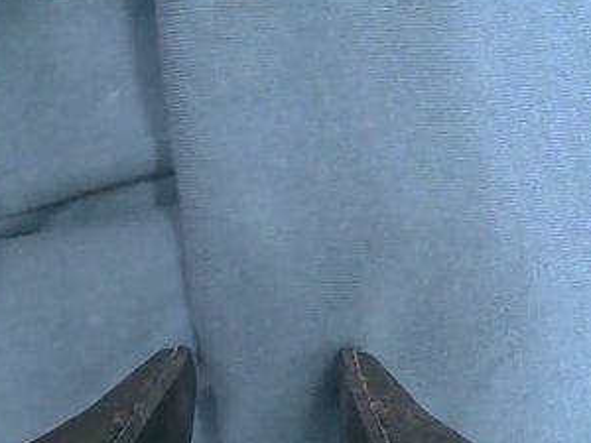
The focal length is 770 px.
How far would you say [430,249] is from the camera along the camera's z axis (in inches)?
5.57

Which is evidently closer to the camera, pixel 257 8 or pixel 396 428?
pixel 396 428

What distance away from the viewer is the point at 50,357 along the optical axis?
0.475 feet

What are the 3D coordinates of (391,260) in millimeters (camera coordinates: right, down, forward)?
(17, 7, 141)

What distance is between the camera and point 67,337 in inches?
5.69

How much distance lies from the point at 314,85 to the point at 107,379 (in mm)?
67

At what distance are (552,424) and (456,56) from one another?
7.1 centimetres

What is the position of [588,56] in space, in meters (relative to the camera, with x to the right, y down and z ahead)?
(0.052, -0.029, 0.140)

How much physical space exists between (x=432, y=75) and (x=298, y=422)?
6.8 centimetres

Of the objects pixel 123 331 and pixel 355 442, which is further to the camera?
pixel 123 331

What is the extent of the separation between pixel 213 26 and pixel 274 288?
47 millimetres

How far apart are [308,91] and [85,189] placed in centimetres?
4.6

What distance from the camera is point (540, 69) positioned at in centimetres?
14.1

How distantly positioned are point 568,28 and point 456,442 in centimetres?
8.2

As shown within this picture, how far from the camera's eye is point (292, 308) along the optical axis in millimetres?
140

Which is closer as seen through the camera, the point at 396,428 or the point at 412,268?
the point at 396,428

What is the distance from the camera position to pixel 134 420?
103 mm

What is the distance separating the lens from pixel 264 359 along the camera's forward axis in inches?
5.52

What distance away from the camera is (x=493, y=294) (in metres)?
0.14

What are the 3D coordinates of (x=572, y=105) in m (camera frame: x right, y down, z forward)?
(0.050, -0.021, 0.141)

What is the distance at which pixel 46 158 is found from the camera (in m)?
0.14
